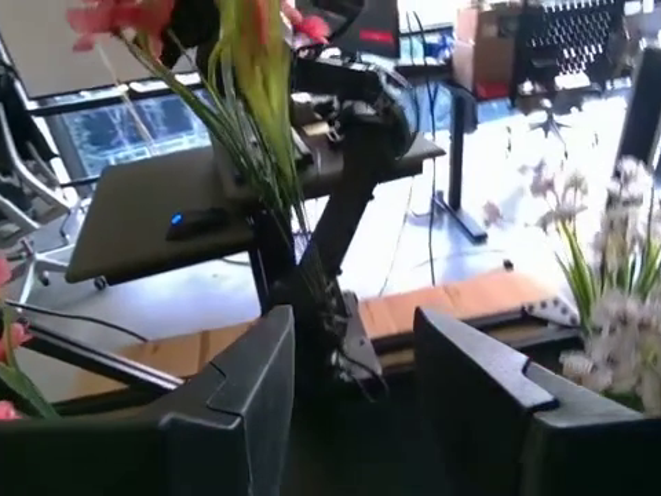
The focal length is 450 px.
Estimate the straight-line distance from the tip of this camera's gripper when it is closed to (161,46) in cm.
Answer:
30.4

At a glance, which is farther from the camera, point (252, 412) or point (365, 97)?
point (365, 97)

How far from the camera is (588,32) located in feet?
6.473

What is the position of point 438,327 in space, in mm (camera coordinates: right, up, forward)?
(22, -16, 91)

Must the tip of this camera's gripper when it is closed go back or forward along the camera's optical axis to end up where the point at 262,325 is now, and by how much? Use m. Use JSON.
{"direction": "back", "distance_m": 0.021}

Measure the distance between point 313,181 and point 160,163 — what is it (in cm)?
61.6

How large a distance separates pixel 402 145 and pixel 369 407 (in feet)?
1.096

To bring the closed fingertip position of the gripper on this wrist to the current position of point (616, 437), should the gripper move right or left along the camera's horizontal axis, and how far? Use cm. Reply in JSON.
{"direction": "right", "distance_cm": 2.1}

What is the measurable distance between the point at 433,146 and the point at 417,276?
53.01 inches

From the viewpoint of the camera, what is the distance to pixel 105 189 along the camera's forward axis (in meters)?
1.147

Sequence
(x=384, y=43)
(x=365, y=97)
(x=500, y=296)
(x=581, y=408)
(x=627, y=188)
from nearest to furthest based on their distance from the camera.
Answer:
1. (x=581, y=408)
2. (x=627, y=188)
3. (x=365, y=97)
4. (x=500, y=296)
5. (x=384, y=43)

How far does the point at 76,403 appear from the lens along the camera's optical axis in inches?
23.74

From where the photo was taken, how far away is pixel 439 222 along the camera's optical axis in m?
2.651

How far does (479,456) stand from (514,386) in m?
0.016

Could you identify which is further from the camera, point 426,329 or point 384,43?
point 384,43

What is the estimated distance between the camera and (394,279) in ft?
7.347

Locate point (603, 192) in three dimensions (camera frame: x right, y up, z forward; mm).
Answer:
(233, 48, 384)

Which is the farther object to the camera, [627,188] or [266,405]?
[627,188]

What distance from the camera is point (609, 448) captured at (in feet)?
0.153

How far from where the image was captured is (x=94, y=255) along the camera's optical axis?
2.800 feet

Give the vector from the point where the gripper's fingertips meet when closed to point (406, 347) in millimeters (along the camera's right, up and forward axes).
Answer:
(101, -124, 532)

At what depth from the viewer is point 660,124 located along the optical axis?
2049 mm

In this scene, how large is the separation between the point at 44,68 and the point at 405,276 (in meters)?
2.412

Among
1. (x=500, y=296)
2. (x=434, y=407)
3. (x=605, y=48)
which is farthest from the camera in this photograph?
(x=605, y=48)

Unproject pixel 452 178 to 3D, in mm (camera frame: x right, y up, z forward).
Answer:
(722, 414, 2672)

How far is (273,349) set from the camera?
0.078 metres

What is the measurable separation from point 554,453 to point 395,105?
0.508 m
